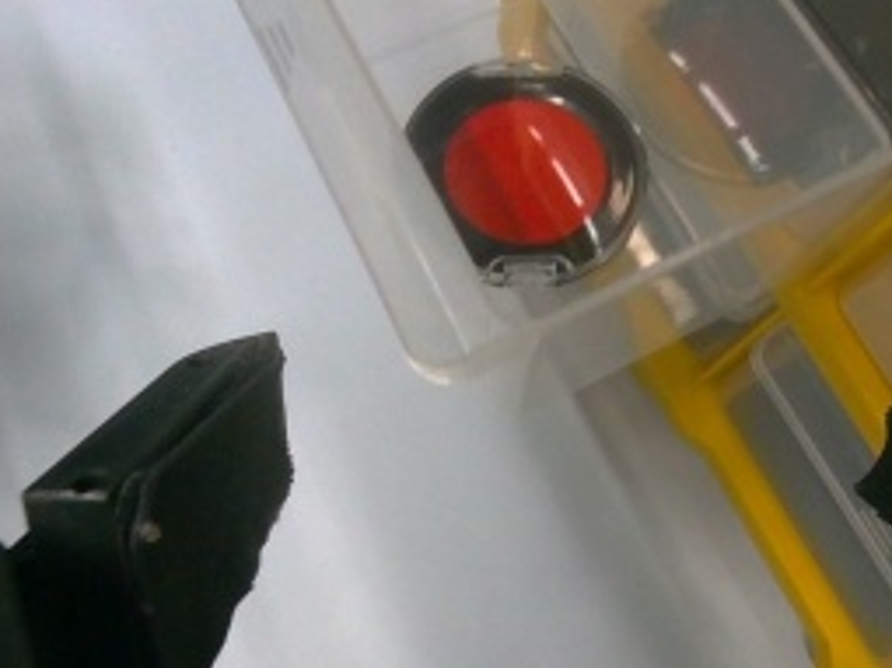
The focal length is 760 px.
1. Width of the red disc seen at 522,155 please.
around 4.0 centimeters
